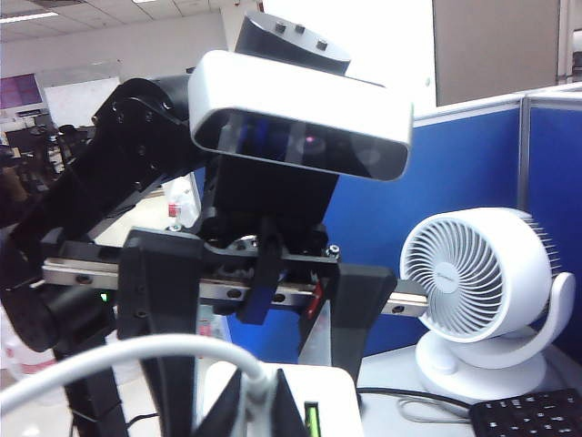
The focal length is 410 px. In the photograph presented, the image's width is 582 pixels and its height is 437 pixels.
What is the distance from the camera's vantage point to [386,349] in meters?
0.693

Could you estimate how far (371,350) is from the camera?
2.282 ft

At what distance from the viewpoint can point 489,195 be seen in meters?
0.680

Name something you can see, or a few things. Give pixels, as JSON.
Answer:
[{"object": "round white desk fan", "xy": [478, 281]}, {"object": "cable", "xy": [120, 350]}]

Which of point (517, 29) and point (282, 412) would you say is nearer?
point (282, 412)

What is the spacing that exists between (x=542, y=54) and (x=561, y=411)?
5.978ft

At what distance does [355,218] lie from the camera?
0.640m

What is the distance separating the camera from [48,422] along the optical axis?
641 mm

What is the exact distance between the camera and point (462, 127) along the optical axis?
63.4 cm

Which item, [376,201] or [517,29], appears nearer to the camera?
[376,201]

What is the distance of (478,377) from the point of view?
57.9cm

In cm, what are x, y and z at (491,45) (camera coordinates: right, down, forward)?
(87.9, -77.3, 186.9)

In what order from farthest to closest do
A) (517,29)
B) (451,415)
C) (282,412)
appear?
(517,29)
(451,415)
(282,412)

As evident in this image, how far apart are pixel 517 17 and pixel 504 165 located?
5.012ft

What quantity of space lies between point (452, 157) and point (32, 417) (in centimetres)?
78.2

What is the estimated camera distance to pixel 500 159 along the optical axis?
66.4 cm

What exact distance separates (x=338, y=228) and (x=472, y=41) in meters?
1.639

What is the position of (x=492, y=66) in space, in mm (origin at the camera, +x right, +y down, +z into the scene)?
(900, -689, 1907)
